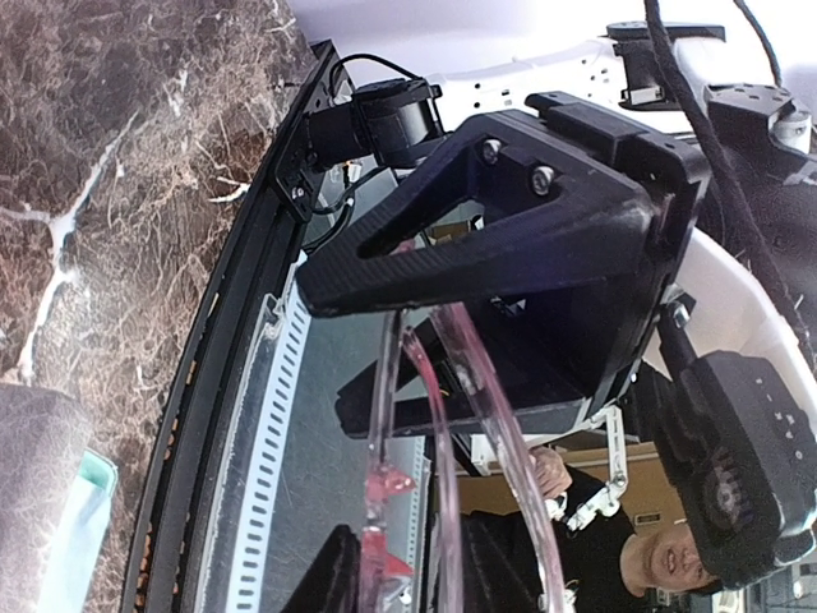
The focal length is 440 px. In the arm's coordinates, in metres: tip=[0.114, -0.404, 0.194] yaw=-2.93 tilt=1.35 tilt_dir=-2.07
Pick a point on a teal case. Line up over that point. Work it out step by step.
Teal case: at (91, 498)
Going straight down, the gripper lands at: (408, 540)
Gap right in the image: about 0.023 m, ignoring height (the point only appears left of the landing spot because of the viewpoint)
Gap up in the image: about -0.006 m, ignoring height (the point only appears above the landing spot because of the viewpoint)
Image right, in the arm's axes = (cos(yaw), sin(yaw)) = (cos(-2.93), sin(-2.93)) = (-0.978, -0.210)
Image up, in the arm's axes = (-sin(yaw), cos(yaw)) = (0.210, -0.978)
Move = gap right * image right + gap up * image up = 0.023 * (-0.978, -0.210) + (-0.006) * (0.210, -0.978) = (-0.024, 0.001) m
New position = tip + move = (0.114, -0.404) + (-0.024, 0.001) = (0.090, -0.403) m
Length of the move = sqrt((-0.024)^2 + 0.001^2) = 0.024 m
Lined up before moving (within 0.02 m)? 0.024 >= 0.02, so no
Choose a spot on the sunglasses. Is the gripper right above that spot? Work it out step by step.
Sunglasses: at (434, 409)
Going straight down, the gripper lands at: (408, 540)
Gap right in the image: about 0.018 m
Gap up in the image: about 0.034 m
Image right, in the arm's axes = (cos(yaw), sin(yaw)) = (cos(-2.93), sin(-2.93)) = (-0.978, -0.210)
Image up, in the arm's axes = (-sin(yaw), cos(yaw)) = (0.210, -0.978)
Move = gap right * image right + gap up * image up = 0.018 * (-0.978, -0.210) + 0.034 * (0.210, -0.978) = (-0.010, -0.037) m
New position = tip + move = (0.114, -0.404) + (-0.010, -0.037) = (0.104, -0.441) m
Length of the move = sqrt((-0.010)^2 + (-0.037)^2) = 0.038 m
Lined up (within 0.02 m)? 0.038 >= 0.02, so no
